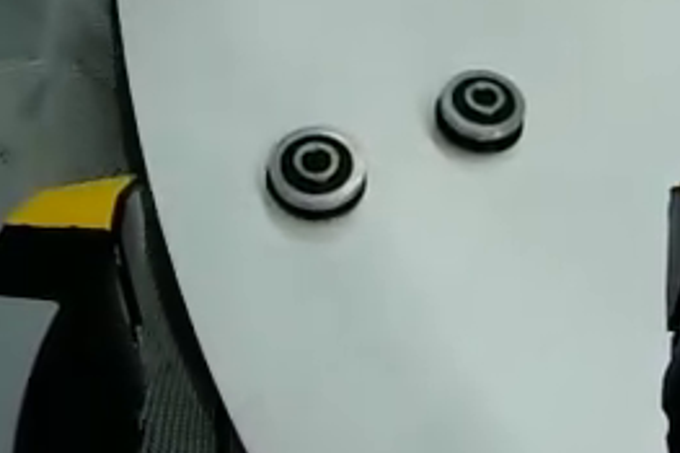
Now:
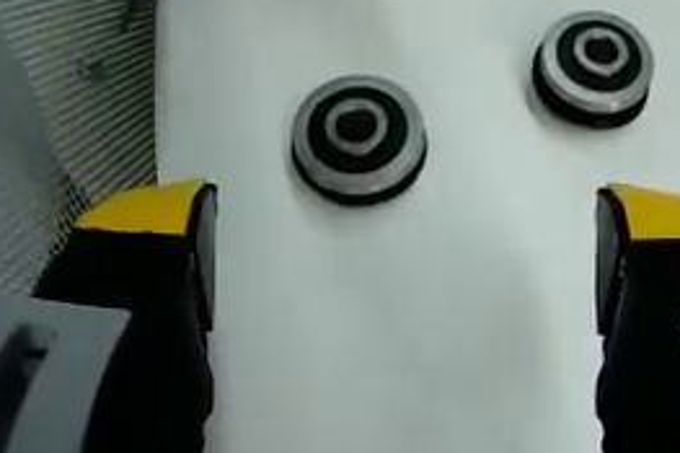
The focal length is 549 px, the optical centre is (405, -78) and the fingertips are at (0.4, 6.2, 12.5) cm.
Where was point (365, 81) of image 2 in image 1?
[318, 130]
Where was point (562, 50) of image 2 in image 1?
[456, 98]
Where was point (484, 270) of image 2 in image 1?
[418, 274]
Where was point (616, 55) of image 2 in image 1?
[496, 99]
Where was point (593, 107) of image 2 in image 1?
[482, 137]
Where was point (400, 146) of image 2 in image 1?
[349, 173]
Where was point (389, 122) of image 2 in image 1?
[339, 157]
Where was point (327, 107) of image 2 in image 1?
[293, 149]
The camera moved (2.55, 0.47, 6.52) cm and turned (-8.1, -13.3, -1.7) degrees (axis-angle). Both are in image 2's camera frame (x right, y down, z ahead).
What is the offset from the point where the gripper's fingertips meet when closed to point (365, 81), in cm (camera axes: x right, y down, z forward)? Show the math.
Same point in image 1: (318, 130)
Lens distortion: too large to triangulate
Depth by eye ≈ 17.7 cm
Right of the camera ≈ -1.3 cm
Down from the camera ≈ 5.3 cm
Offset = (right, down, depth) − fingertips = (-1.3, 5.3, 17.7) − (0.4, 6.2, 12.5) = (-1.7, -0.9, 5.2) cm
Between the fingers? no
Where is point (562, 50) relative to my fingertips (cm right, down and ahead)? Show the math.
Same point in image 1: (456, 98)
Lens distortion: too large to triangulate
Depth by eye ≈ 18.2 cm
Right of the camera ≈ 5.5 cm
Down from the camera ≈ 4.4 cm
Offset = (right, down, depth) − fingertips = (5.5, 4.4, 18.2) − (0.4, 6.2, 12.5) = (5.1, -1.8, 5.7) cm
Between the fingers? no
